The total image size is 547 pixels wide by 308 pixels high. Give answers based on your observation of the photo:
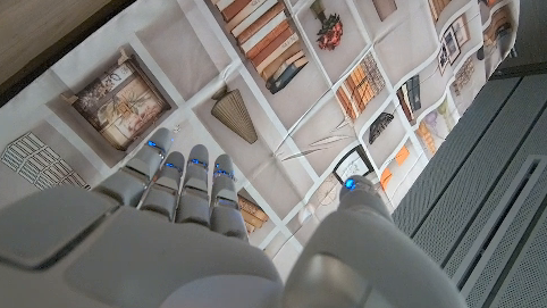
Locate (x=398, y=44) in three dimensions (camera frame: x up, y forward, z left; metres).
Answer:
(0.287, 0.781, -0.352)

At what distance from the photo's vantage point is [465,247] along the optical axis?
1.35 meters

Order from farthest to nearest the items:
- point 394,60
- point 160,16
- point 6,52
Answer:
point 394,60
point 160,16
point 6,52

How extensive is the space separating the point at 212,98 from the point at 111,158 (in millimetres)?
227

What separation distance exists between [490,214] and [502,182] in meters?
0.21

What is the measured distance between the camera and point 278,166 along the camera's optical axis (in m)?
0.62

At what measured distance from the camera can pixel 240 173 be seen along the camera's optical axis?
0.58 m

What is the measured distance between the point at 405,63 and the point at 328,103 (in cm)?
30.6

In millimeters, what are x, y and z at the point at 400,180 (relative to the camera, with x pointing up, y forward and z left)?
(-78, 849, -393)

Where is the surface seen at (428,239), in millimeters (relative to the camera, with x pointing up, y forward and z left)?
(-427, 1456, -823)

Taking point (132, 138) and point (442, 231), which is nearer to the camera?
point (132, 138)

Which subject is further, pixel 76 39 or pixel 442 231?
pixel 442 231

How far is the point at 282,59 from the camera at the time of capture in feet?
1.95

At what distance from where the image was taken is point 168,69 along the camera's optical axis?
476 millimetres

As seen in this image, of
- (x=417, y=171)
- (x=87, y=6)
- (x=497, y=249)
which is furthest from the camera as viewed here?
(x=497, y=249)

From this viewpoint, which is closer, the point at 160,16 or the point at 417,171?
the point at 160,16

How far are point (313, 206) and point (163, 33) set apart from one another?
51.4cm

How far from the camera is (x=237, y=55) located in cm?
54.1

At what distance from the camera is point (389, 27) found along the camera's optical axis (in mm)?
755

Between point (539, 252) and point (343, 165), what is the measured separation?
109.3cm

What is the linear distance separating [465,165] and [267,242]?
5.171ft

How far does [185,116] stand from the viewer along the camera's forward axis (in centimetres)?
50.8

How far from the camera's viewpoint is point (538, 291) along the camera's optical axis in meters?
1.11
